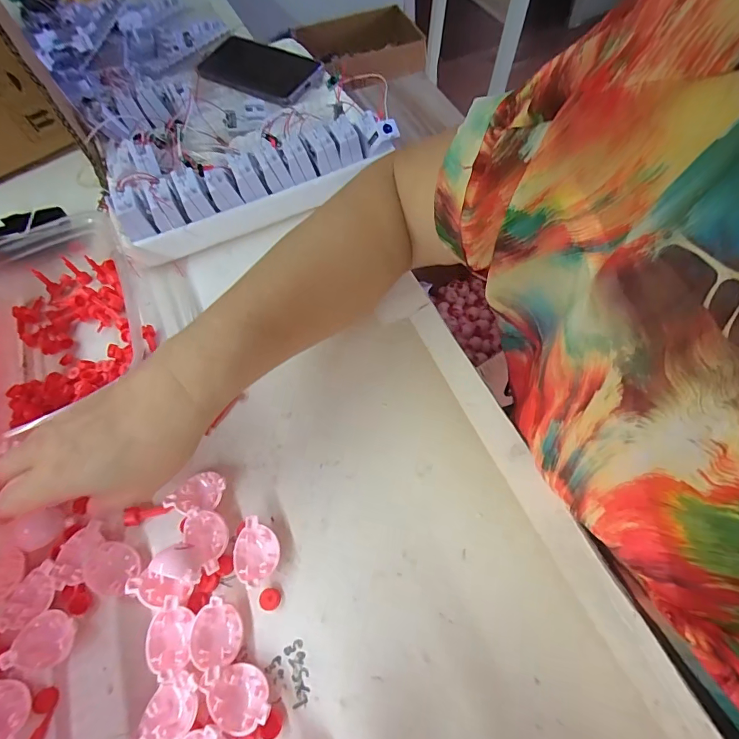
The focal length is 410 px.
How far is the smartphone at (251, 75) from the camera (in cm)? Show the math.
Opposite edges: (208, 54), (310, 86)
True span parallel to the image plane ≈ 13.4 cm
Apparent span = sqrt((310 - 208)^2 + (86 - 54)^2) = 107 px
Depth = focal length * true span / apparent span = 410 * 13.4 / 107 = 51.3 cm
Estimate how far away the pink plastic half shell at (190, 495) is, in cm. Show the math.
Opposite edges: (165, 497), (225, 489)
True span parallel to the image plane ≈ 4.2 cm
Apparent span = sqrt((225 - 165)^2 + (497 - 489)^2) = 61 px
Depth = focal length * true span / apparent span = 410 * 4.2 / 61 = 28.2 cm
